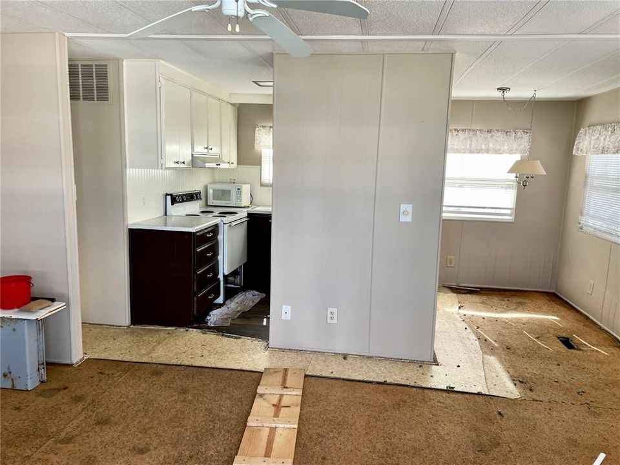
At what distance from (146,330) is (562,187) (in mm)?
4791

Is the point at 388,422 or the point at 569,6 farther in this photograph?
the point at 388,422

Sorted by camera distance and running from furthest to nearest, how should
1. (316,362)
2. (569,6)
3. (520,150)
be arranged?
(520,150)
(316,362)
(569,6)

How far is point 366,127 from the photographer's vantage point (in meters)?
3.03

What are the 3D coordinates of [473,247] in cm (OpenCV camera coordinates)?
(202, 18, 523)

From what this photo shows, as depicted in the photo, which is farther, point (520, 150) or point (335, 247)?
point (520, 150)

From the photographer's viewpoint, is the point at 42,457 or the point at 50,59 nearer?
the point at 42,457

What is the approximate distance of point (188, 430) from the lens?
2.31 meters

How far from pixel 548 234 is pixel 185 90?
4395 mm

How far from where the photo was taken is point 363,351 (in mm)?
3256

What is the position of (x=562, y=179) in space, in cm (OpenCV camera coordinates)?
(297, -63, 496)

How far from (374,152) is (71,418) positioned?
8.30ft

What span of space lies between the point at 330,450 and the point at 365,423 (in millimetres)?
311

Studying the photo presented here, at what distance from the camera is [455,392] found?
2783mm

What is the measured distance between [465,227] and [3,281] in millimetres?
4650

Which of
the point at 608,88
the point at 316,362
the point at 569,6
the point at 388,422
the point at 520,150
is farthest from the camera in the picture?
the point at 520,150

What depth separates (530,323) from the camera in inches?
161

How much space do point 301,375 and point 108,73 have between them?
2.83 meters

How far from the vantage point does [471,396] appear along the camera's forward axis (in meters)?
2.73

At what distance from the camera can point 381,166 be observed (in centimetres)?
305

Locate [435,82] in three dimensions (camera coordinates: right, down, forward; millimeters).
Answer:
(870, -1040, 2918)

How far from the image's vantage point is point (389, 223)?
10.2 ft

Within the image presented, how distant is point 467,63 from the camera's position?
317 cm
